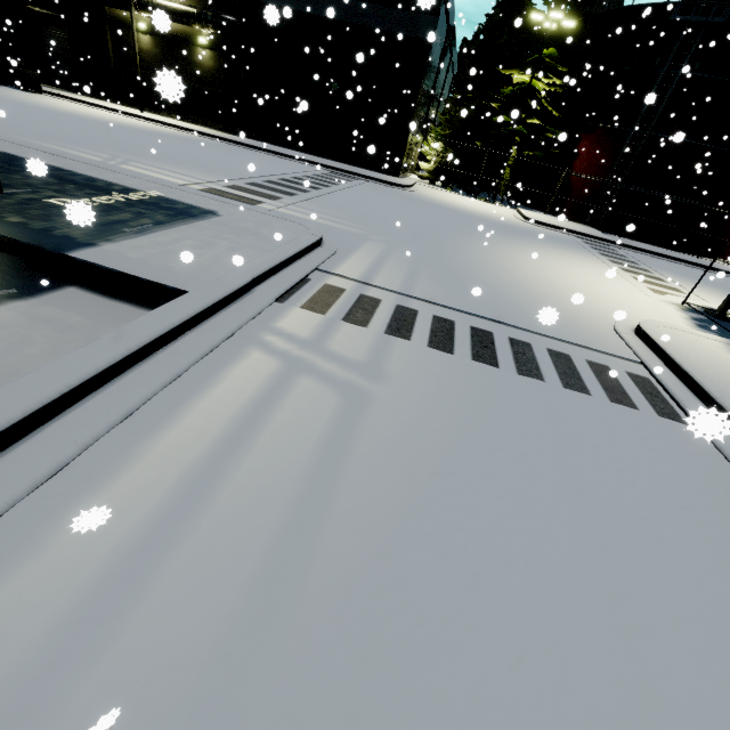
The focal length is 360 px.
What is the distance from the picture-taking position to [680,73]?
21516 millimetres

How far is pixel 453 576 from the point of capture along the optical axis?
263cm

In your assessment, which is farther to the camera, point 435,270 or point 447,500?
point 435,270

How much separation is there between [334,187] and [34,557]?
704 inches

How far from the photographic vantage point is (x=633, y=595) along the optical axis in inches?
111

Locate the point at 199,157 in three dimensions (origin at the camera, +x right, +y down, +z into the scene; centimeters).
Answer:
(-730, -911, 1606)

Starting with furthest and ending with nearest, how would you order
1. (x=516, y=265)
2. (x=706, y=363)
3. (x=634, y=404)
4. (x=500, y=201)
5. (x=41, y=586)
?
(x=500, y=201) → (x=516, y=265) → (x=706, y=363) → (x=634, y=404) → (x=41, y=586)

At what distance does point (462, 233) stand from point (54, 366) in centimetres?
1395

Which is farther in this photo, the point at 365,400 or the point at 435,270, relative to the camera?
the point at 435,270

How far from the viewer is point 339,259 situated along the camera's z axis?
8.23 metres

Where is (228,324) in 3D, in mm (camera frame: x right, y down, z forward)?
(-1759, -523, 4711)

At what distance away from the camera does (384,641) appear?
2.21 meters

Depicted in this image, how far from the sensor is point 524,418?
450cm

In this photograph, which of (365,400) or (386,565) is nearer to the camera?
(386,565)

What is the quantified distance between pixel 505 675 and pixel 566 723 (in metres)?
0.36

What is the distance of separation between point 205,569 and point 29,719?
0.89 meters

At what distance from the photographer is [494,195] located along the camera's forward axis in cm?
2862

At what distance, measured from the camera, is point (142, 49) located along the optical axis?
25.4 meters

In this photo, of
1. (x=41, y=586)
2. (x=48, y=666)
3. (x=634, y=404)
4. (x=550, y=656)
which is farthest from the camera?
(x=634, y=404)

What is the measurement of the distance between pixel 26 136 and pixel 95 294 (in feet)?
40.1

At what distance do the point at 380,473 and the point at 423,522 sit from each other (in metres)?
0.56

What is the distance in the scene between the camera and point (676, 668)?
2.43 m

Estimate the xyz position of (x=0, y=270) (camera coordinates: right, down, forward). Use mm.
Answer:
(-5000, -1291, 5008)
